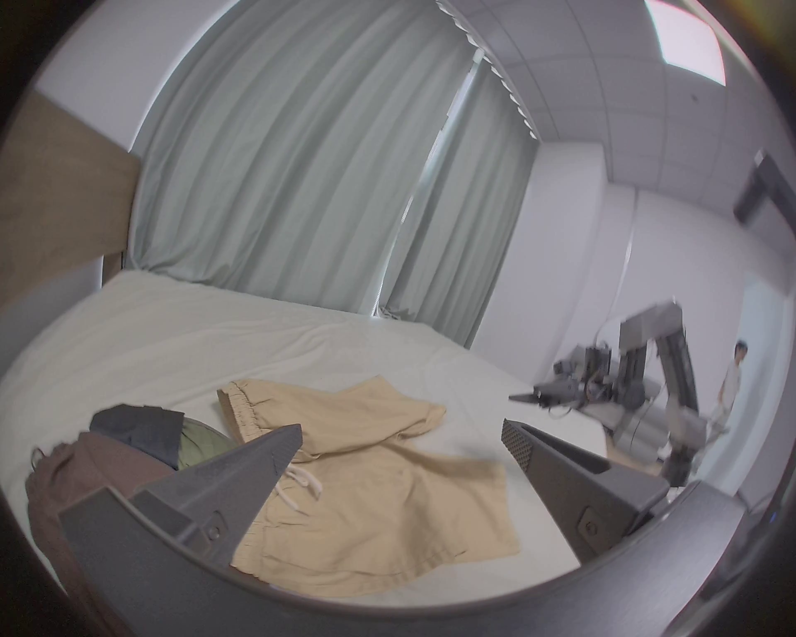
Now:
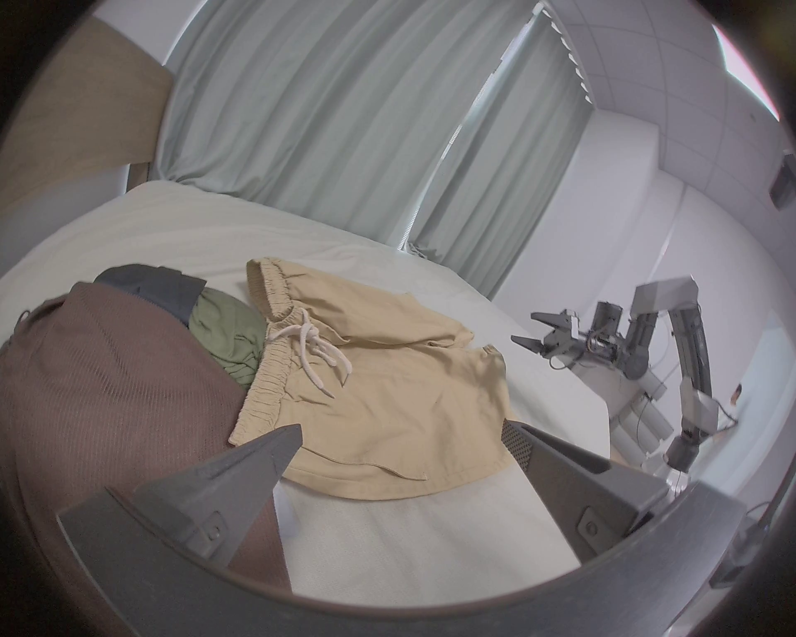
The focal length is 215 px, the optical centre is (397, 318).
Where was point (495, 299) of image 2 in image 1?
[473, 346]
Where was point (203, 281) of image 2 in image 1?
[181, 414]
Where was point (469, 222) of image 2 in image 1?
[437, 277]
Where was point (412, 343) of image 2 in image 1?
[381, 441]
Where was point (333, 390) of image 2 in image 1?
[308, 509]
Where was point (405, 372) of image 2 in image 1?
[375, 474]
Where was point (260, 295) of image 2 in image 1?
[233, 422]
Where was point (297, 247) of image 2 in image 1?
[267, 343]
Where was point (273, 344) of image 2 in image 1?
hidden
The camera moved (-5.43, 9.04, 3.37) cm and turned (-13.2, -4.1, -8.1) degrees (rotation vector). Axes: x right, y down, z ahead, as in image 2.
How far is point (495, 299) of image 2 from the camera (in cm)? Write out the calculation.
Match in image 1: (473, 346)
Lens distortion: small
Without the rotation = (473, 346) rotated by (13.2, 4.1, 8.1) degrees = (489, 308)
Shift in y = 308 - 299 = 9 px, too small to triangulate
Estimated depth: about 227.3 cm
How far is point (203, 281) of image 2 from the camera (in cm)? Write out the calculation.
Match in image 1: (181, 414)
Lens distortion: too large to triangulate
Estimated depth: about 22.4 cm
